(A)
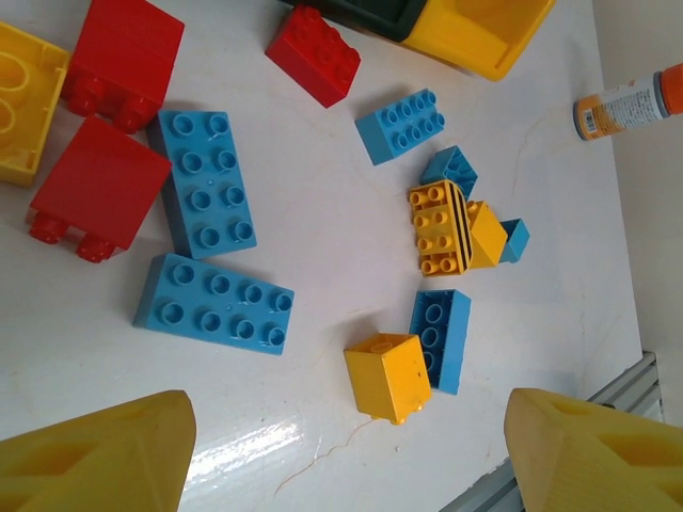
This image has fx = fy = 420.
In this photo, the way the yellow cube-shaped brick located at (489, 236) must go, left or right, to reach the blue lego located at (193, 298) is left.
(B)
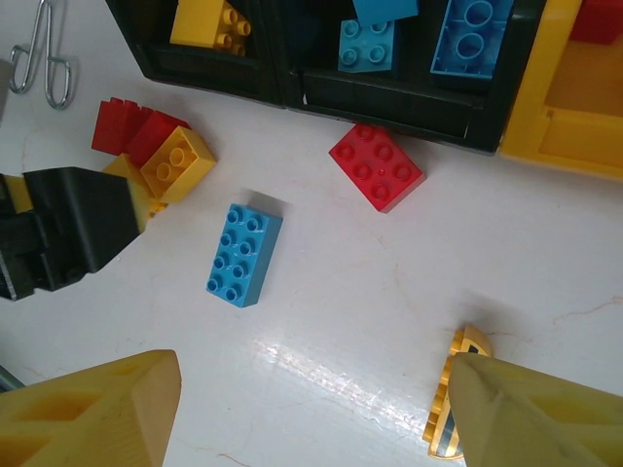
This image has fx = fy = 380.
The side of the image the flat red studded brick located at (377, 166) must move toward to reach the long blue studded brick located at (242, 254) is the left.
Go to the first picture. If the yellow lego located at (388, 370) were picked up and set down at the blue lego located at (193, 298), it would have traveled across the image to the left.
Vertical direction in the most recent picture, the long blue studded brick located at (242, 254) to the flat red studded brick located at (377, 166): up.
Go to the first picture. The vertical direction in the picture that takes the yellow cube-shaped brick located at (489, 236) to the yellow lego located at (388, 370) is down.
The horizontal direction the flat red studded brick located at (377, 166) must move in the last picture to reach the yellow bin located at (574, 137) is right.
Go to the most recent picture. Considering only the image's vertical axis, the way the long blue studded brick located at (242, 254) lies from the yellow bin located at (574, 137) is down.
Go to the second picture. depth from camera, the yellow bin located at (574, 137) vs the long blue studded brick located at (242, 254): closer
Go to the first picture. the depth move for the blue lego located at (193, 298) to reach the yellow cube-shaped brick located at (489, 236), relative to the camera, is farther
